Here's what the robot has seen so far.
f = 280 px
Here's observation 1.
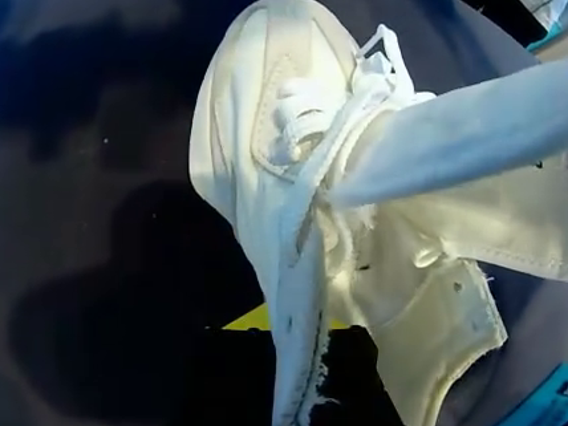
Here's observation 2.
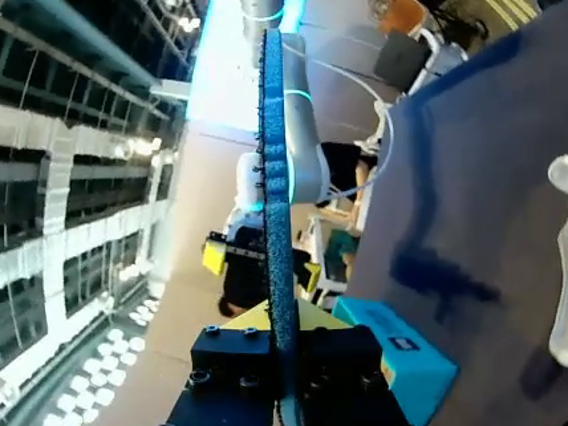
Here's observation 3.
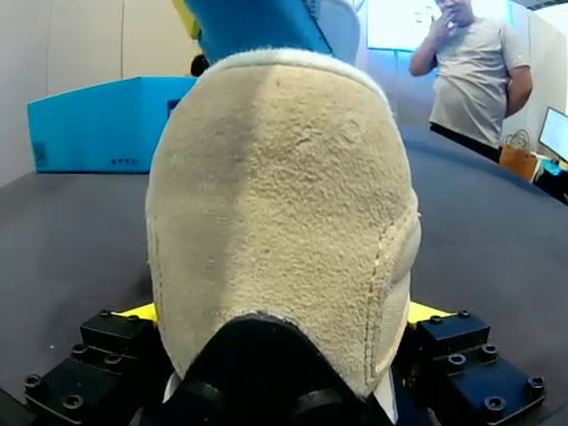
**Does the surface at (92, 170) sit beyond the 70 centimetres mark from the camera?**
no

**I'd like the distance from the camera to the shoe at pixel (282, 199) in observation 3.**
From the lens, the shoe at pixel (282, 199) in observation 3 is about 5.8 centimetres away.

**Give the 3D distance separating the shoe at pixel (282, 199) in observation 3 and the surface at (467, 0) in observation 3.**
The surface at (467, 0) in observation 3 lies at a distance from the shoe at pixel (282, 199) in observation 3 of about 131.7 centimetres.

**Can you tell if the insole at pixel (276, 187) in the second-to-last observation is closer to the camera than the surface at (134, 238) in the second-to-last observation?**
yes

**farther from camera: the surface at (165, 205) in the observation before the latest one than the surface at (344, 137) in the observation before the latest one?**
yes

